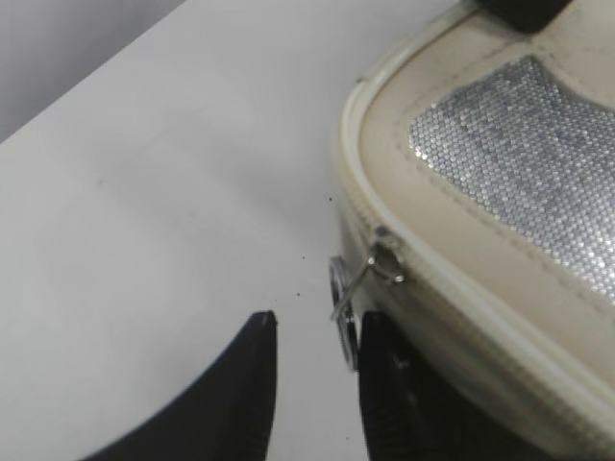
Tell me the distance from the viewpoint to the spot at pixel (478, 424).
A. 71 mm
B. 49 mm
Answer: A
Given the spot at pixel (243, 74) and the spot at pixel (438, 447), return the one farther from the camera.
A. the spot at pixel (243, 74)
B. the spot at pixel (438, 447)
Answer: A
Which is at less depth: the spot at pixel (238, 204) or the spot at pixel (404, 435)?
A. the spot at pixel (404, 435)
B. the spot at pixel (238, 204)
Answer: A
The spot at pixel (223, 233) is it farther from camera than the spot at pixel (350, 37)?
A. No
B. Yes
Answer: A
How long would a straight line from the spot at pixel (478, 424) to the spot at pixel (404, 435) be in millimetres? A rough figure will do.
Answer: 11 mm
